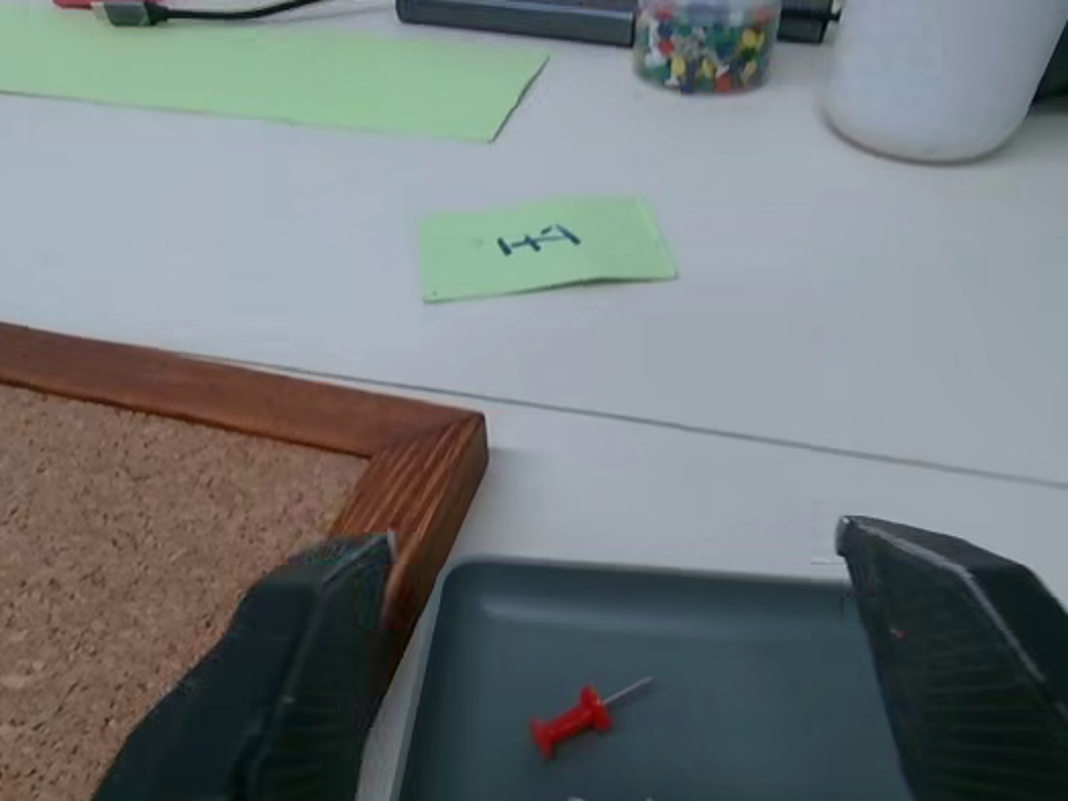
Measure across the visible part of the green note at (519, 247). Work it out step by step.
Physical span ≈ 7.7 cm
Opposite edges: (423, 257), (659, 234)
Apparent span = √((659 − 423)² + (257 − 234)²) = 237 px
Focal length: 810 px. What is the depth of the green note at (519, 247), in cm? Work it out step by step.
Depth = focal length × physical span ÷ apparent span = 810 × 7.7 ÷ 237 = 26.3 cm
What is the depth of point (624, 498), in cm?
17.9
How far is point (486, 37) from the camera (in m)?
0.40
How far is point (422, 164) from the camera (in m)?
0.30
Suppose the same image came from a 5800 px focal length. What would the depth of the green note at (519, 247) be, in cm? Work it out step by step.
Depth = focal length × physical span ÷ apparent span = 5800 × 7.7 ÷ 237 = 188.4 cm
